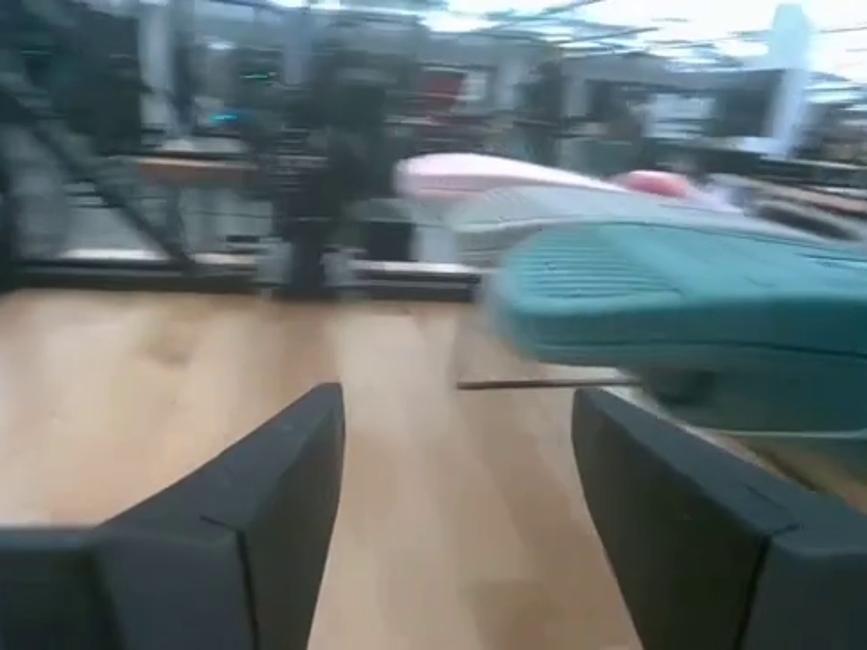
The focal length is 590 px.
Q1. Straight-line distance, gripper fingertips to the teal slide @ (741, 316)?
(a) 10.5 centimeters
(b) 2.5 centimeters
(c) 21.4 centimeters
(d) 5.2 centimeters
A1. a

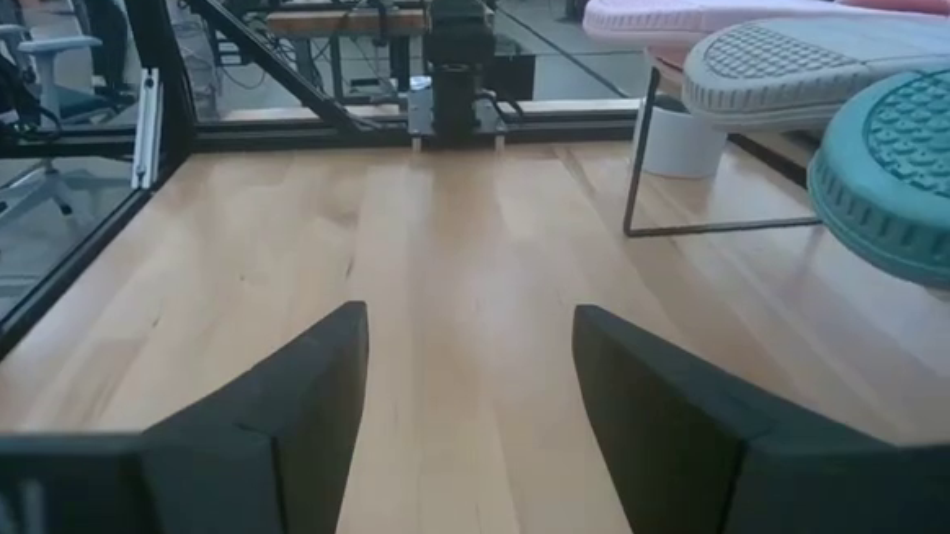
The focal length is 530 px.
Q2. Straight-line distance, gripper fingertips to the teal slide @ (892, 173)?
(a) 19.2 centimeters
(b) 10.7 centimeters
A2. b

